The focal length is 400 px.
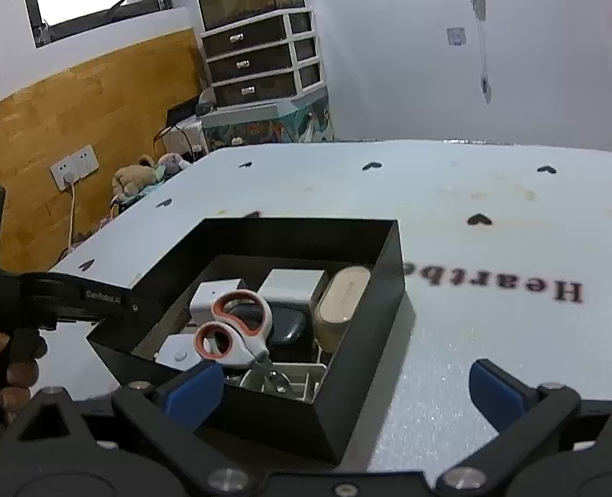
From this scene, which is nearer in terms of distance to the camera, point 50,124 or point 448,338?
point 448,338

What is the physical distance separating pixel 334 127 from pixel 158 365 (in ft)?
4.323

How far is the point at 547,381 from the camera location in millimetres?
224

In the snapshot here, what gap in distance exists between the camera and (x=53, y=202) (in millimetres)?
1078

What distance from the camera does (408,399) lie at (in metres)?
0.248

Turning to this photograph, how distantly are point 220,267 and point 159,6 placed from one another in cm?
152.5

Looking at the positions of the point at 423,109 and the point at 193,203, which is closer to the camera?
the point at 193,203

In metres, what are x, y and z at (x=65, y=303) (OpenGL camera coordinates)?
(-0.145, -0.031, -0.209)

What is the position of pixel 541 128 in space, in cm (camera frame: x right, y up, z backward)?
(71.3, 38.1, -104.6)

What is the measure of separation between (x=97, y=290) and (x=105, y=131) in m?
1.207

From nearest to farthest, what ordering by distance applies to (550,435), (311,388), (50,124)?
(550,435)
(311,388)
(50,124)

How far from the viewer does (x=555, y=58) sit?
916mm

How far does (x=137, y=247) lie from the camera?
0.553 m

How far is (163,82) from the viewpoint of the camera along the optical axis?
139.2cm

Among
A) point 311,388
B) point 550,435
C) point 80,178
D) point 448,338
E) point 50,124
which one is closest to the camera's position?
point 550,435

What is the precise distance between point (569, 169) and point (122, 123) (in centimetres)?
133.1

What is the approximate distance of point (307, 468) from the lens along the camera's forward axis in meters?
0.228

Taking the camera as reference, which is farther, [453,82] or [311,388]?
[453,82]

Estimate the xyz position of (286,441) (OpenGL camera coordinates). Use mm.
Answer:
(-14, -115, -223)

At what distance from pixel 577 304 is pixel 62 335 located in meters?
0.531

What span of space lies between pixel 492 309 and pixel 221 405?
217 millimetres

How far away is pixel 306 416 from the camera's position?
19.2 cm

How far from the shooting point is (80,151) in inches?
45.02
